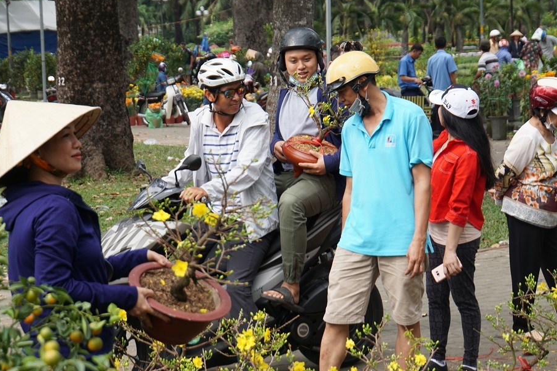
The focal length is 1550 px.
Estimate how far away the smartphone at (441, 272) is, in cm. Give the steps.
Edges: (433, 277), (460, 261)
True size across the view ≈ 17.1 cm
Apparent size = √((460 - 433)² + (277 - 261)²) = 31 px
Depth = focal length × true size / apparent size = 1550 × 17.1 / 31 = 855.0 cm
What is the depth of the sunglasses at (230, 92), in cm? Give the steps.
Edges: (218, 92), (245, 86)
True size across the view ≈ 14.1 cm
Apparent size = √((245 - 218)² + (92 - 86)²) = 28 px
Depth = focal length × true size / apparent size = 1550 × 14.1 / 28 = 780.5 cm
